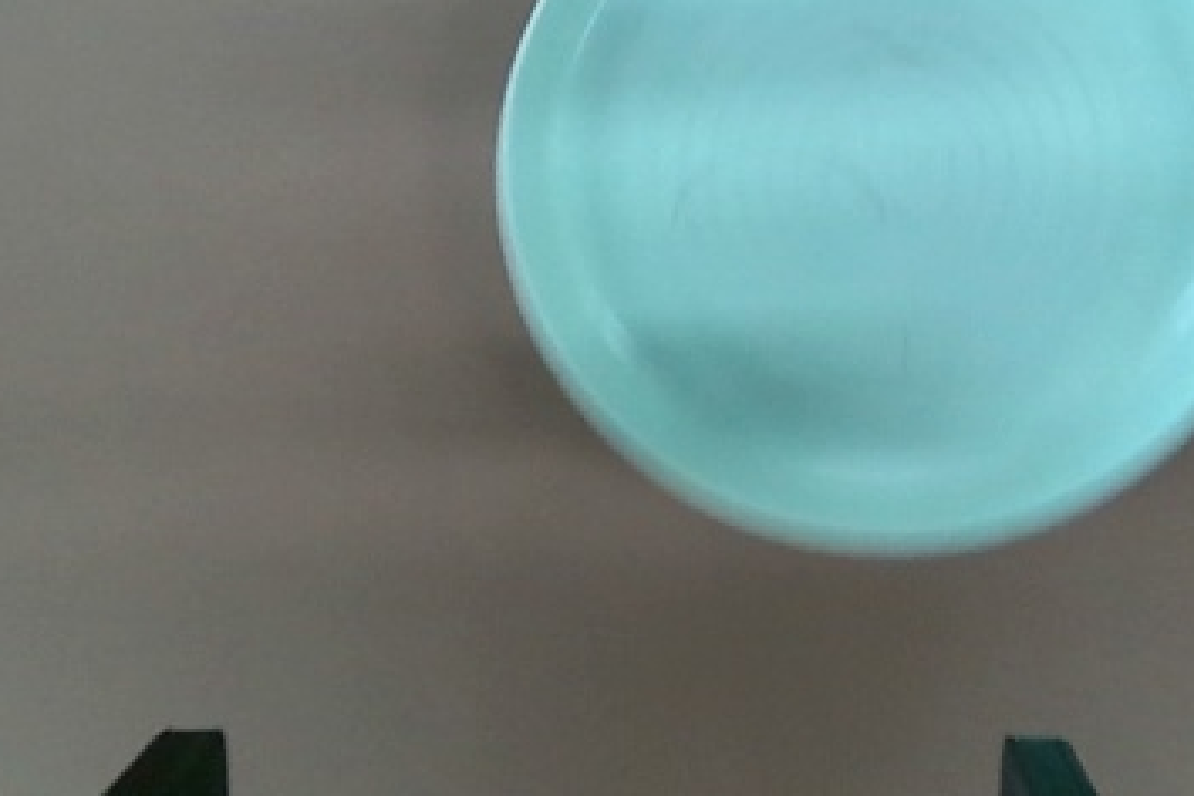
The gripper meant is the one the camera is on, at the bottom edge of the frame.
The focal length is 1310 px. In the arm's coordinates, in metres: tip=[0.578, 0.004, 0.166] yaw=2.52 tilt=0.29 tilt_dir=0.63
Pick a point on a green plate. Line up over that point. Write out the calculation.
Green plate: pixel (905, 136)
Spot straight below the gripper: (719, 289)
Offset right in the image: about 0.043 m
Offset up in the image: about 0.037 m
Image right, in the arm's axes = (cos(yaw), sin(yaw)) = (cos(2.52), sin(2.52)) = (-0.813, 0.582)
Image up, in the arm's axes = (-sin(yaw), cos(yaw)) = (-0.582, -0.813)
Move = offset right * image right + offset up * image up = 0.043 * (-0.813, 0.582) + 0.037 * (-0.582, -0.813) = (-0.056, -0.005) m
New position = tip + move = (0.578, 0.004) + (-0.056, -0.005) = (0.522, -0.001) m
Distance to move = sqrt((-0.056)^2 + (-0.005)^2) = 0.056 m
Lined up before moving (within 0.02 m)? 0.056 >= 0.02, so no
